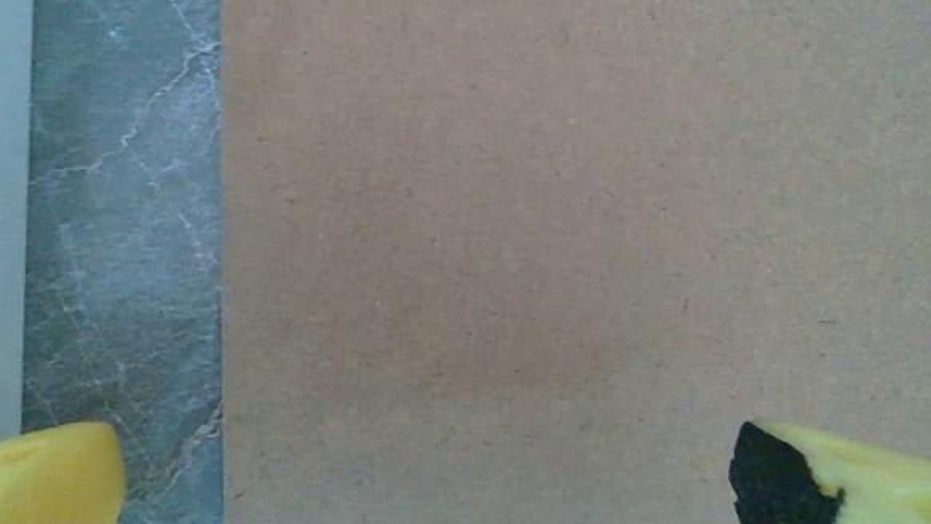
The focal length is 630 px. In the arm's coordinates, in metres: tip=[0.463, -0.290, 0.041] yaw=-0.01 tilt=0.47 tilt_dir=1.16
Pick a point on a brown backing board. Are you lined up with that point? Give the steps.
Brown backing board: pixel (578, 120)
Spot straight below the gripper: (399, 406)
Error right in the picture ≈ 0.035 m
Error up in the picture ≈ 0.052 m
Picture right, in the arm's axes = (cos(yaw), sin(yaw)) = (cos(-0.01), sin(-0.01)) = (1.000, -0.010)
Picture up, in the arm's axes = (-sin(yaw), cos(yaw)) = (0.010, 1.000)
Move = error right × picture right + error up × picture up = 0.035 × (1.000, -0.010) + 0.052 × (0.010, 1.000) = (0.036, 0.052) m
Target = tip + move = (0.463, -0.290) + (0.036, 0.052) = (0.499, -0.238) m
Length of the move = √(0.036² + 0.052²) = 0.063 m
Lined up (within 0.02 m)? 0.063 ≥ 0.02, so no
